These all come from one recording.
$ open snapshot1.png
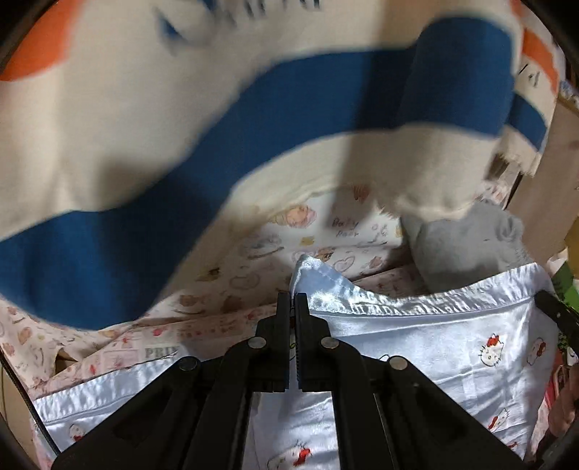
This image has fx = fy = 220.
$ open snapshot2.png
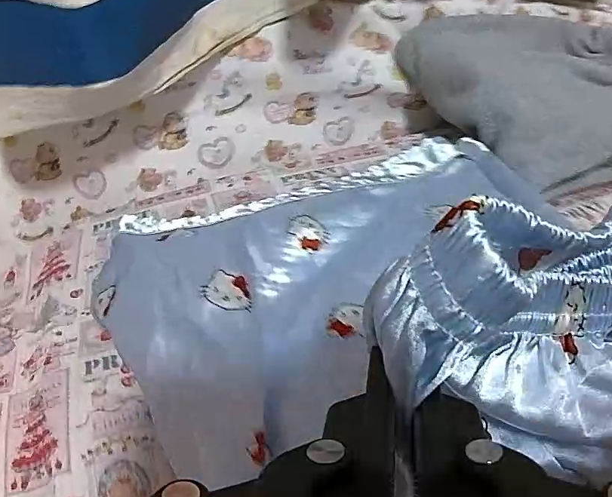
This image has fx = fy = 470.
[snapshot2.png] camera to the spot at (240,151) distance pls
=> The camera is 17.9 inches from the spot at (240,151).
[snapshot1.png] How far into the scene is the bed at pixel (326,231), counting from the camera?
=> Roughly 8.8 inches.
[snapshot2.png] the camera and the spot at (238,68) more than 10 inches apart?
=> Yes.
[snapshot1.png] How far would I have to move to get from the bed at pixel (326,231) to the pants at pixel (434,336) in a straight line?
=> Estimated: 5.7 inches.
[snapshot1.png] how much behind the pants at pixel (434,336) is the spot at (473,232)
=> Looks like 3.5 inches.
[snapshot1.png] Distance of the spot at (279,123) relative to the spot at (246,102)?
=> About 1.6 inches, straight-line.
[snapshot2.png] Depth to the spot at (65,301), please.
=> It's roughly 11.7 inches from the lens.
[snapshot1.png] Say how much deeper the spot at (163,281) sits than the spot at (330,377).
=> It's 1.6 inches deeper.
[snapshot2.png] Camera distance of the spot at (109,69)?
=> Close to 11.6 inches.
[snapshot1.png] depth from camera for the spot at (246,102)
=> It's roughly 3.6 inches from the lens.
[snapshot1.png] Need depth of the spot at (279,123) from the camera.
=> Approximately 5.1 inches.
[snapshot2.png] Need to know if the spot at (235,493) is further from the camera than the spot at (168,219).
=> No.
